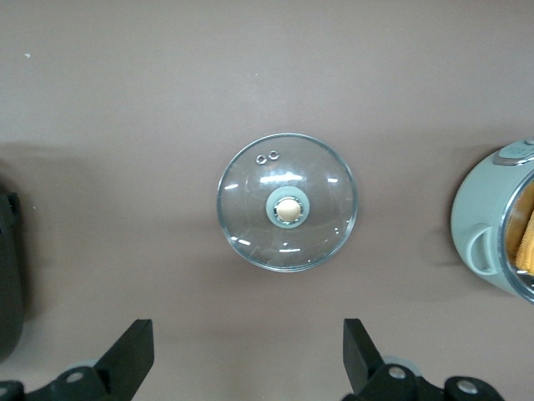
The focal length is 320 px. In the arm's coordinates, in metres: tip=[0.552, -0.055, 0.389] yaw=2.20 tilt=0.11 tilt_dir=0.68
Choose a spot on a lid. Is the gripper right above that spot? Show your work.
Lid: at (287, 201)
Where the gripper would land: (262, 195)
Offset right in the image ≈ 0.041 m
Offset up in the image ≈ -0.008 m
Image right, in the arm's axes = (cos(yaw), sin(yaw)) = (cos(2.20), sin(2.20)) = (-0.589, 0.808)
Image up, in the arm's axes = (-sin(yaw), cos(yaw)) = (-0.808, -0.589)
Move = offset right · image right + offset up · image up = 0.041 · (-0.589, 0.808) + (-0.008) · (-0.808, -0.589) = (-0.018, 0.038) m
Target = tip + move = (0.552, -0.055) + (-0.018, 0.038) = (0.534, -0.017) m
Length of the move = √((-0.018)² + 0.038²) = 0.042 m
Lined up (within 0.02 m)? 0.042 ≥ 0.02, so no
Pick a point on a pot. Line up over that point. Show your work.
Pot: at (480, 221)
Where the gripper would land: (262, 195)
Offset right in the image ≈ 0.317 m
Offset up in the image ≈ -0.029 m
Image right, in the arm's axes = (cos(yaw), sin(yaw)) = (cos(2.20), sin(2.20)) = (-0.589, 0.808)
Image up, in the arm's axes = (-sin(yaw), cos(yaw)) = (-0.808, -0.589)
Move = offset right · image right + offset up · image up = 0.317 · (-0.589, 0.808) + (-0.029) · (-0.808, -0.589) = (-0.163, 0.273) m
Target = tip + move = (0.552, -0.055) + (-0.163, 0.273) = (0.389, 0.218) m
Length of the move = √((-0.163)² + 0.273²) = 0.318 m
Lined up to begin with (within 0.02 m)? 0.318 ≥ 0.02, so no
